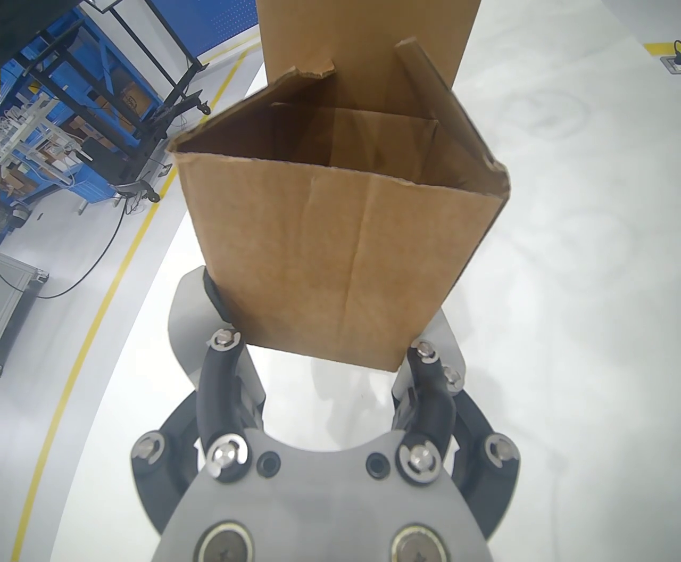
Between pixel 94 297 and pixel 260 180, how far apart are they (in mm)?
2165

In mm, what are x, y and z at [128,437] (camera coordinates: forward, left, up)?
(246, 201, -154)

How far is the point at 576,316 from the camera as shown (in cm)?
16.2

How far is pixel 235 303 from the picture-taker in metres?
0.096

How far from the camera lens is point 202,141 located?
6.9cm

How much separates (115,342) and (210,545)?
5.599ft

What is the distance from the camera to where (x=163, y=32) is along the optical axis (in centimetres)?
252.2

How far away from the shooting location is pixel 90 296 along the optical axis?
1.646 m

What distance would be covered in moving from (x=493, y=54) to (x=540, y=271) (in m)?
0.316

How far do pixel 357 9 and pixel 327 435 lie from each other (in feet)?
0.755

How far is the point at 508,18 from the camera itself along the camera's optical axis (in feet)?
1.063

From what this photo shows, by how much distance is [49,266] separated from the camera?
7.241ft

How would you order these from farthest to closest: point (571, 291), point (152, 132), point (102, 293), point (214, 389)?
point (152, 132)
point (102, 293)
point (571, 291)
point (214, 389)

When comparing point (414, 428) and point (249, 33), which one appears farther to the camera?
point (249, 33)

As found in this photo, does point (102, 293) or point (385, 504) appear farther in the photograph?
point (102, 293)

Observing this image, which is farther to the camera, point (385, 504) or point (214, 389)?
point (214, 389)

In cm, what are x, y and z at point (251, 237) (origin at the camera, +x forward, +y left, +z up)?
(7.3, 2.1, 1.4)

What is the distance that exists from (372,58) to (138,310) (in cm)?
165.3

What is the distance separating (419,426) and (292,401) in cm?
15.8

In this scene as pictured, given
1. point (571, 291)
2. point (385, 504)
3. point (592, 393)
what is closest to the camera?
point (385, 504)

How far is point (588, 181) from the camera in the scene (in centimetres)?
19.6

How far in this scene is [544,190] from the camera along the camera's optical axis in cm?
20.7

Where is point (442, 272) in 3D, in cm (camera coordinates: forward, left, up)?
(7.0, -3.3, 0.4)
